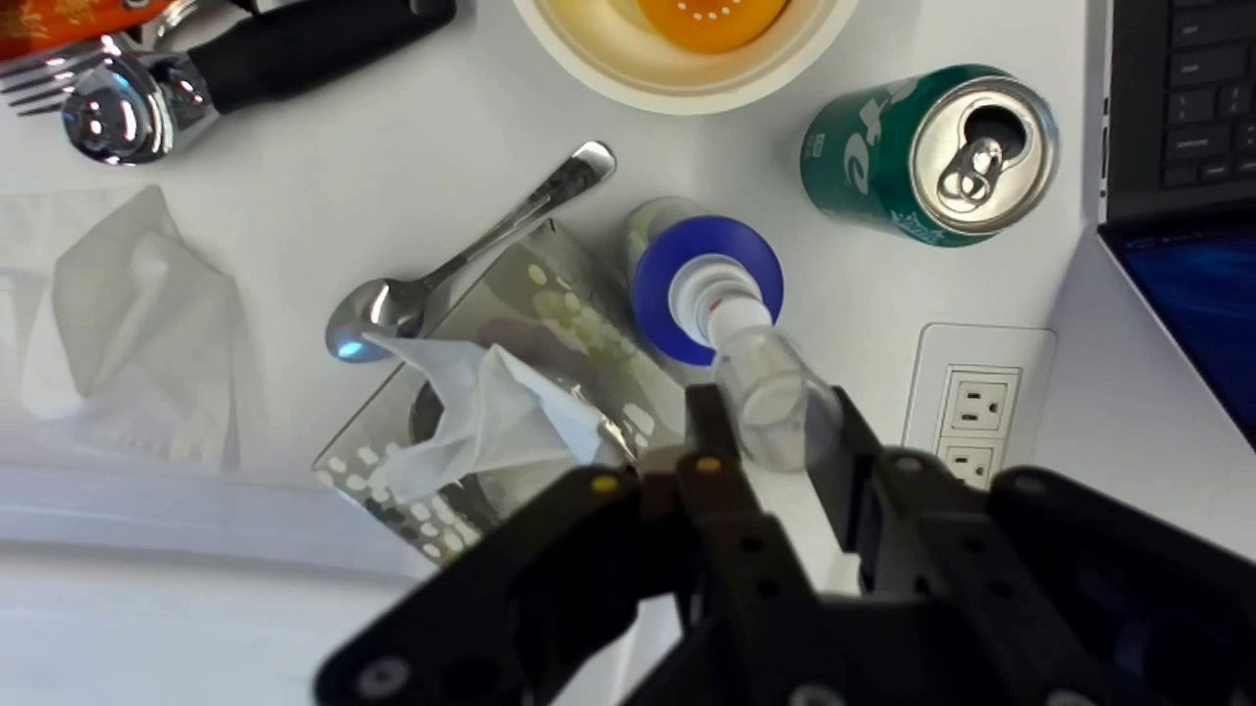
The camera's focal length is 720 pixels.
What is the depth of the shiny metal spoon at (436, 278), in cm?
36.9
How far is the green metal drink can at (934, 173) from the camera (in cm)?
26.5
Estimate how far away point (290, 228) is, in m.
0.363
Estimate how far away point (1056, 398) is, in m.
0.415
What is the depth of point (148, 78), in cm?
31.1
